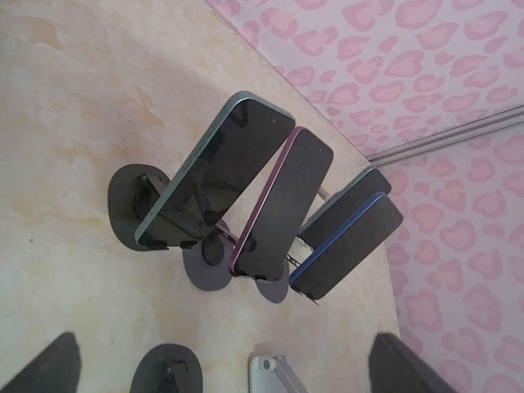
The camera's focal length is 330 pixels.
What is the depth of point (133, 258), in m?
0.30
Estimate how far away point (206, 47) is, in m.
0.49
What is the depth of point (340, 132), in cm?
86.8
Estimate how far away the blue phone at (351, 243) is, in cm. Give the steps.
Physical size ~ 14.6 cm
Edges: (300, 293), (392, 204)
Size in pixels = sqrt((392 - 300)**2 + (293 - 204)**2) = 128 px
Distance = focal length * physical size / size in pixels = 330 * 14.6 / 128 = 37.6 cm
